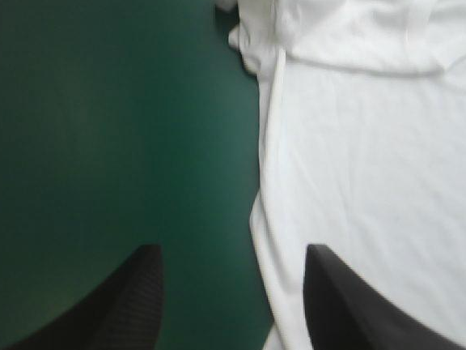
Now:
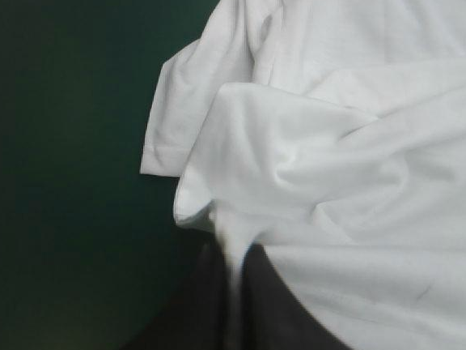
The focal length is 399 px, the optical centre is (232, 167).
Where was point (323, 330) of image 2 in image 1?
on the gripper
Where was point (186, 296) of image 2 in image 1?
on the gripper
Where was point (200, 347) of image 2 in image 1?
on the gripper
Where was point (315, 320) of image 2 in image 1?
on the gripper
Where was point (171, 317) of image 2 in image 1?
on the gripper
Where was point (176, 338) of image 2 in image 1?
on the gripper
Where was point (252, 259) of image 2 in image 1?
on the gripper
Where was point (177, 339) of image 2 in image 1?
on the gripper
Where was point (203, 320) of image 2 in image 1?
on the gripper
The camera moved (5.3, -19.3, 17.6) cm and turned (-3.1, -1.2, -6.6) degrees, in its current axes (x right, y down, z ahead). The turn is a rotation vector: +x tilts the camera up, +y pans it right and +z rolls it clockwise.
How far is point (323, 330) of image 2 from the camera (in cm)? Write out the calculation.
In image 1: it moves with the camera, so can't triangulate
Estimated depth ≈ 7.5 cm
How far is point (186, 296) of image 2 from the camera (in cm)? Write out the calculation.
In image 1: it moves with the camera, so can't triangulate
Estimated depth ≈ 8.7 cm
